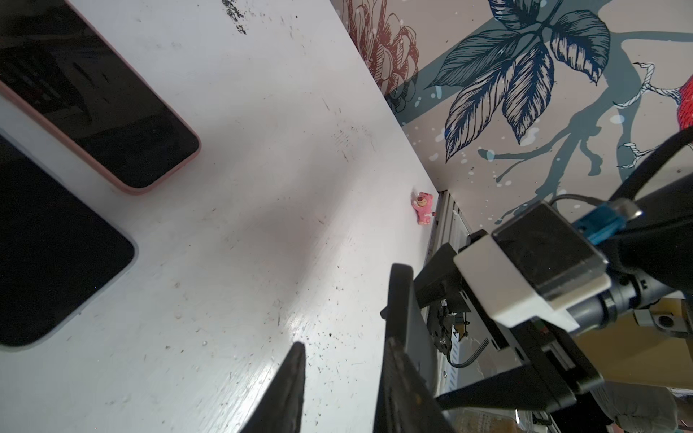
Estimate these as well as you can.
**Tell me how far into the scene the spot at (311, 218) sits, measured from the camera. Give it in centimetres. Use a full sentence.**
In this image, the depth of the spot at (311, 218) is roughly 30.8 cm.

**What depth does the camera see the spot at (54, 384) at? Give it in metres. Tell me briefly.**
The spot at (54, 384) sits 0.138 m from the camera.

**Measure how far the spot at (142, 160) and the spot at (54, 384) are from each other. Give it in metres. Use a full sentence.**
In the real scene, the spot at (142, 160) and the spot at (54, 384) are separated by 0.138 m, point to point.

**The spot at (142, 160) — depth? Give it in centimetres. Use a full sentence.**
From the viewpoint of this photo, the spot at (142, 160) is 18.8 cm away.

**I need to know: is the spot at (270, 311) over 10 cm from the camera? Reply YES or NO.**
YES

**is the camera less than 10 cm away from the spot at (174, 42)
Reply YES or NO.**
NO

